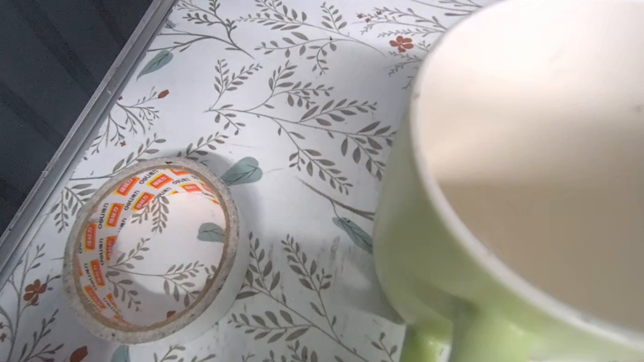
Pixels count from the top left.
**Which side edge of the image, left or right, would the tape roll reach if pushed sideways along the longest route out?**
Right

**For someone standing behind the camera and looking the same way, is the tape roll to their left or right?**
Left

